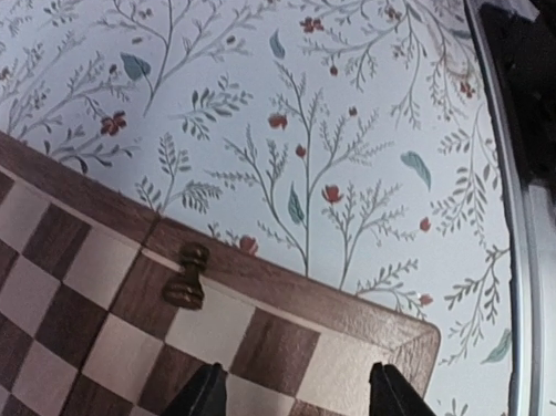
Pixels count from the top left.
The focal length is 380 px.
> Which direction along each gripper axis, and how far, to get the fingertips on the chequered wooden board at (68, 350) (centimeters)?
10.1 centimeters left; 3.4 centimeters down; 2.9 centimeters forward
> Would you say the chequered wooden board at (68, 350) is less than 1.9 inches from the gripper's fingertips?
no
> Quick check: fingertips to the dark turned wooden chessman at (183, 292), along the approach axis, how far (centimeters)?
5.0 centimeters
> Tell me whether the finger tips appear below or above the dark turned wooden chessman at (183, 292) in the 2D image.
below
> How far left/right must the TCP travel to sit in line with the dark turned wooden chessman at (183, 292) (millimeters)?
46 millimeters left
